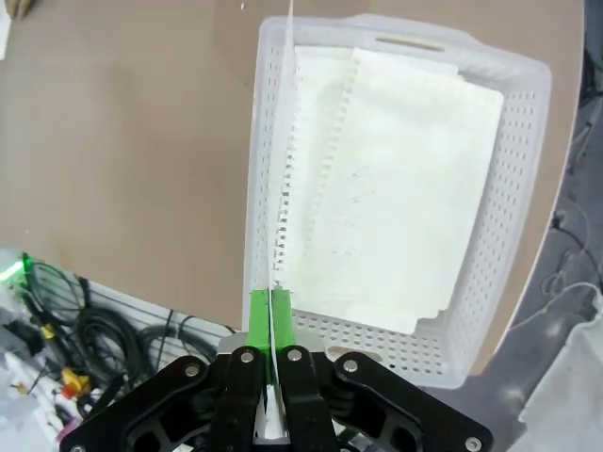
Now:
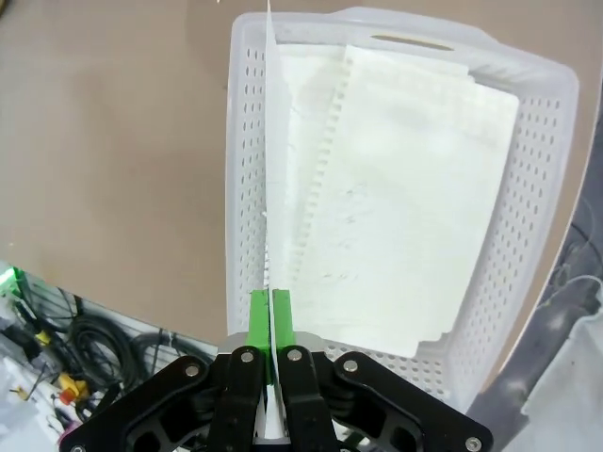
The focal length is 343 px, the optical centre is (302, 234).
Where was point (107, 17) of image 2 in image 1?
[138, 17]
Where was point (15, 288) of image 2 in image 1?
[23, 281]
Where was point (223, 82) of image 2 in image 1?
[245, 78]
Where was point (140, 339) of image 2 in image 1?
[147, 332]
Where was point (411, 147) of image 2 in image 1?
[409, 137]
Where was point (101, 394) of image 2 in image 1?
[103, 388]
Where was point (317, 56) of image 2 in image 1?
[328, 56]
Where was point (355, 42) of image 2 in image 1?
[362, 45]
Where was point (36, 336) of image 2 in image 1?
[41, 329]
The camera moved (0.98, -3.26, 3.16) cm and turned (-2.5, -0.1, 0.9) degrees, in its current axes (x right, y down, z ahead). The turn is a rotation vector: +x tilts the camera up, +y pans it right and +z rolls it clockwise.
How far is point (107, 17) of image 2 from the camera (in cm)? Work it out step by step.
Match in image 1: (138, 17)
Lens distortion: too large to triangulate
Estimated depth ~ 25.1 cm
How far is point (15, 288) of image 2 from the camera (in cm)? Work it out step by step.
Match in image 1: (23, 281)
Lens distortion: too large to triangulate
Estimated depth ~ 61.5 cm
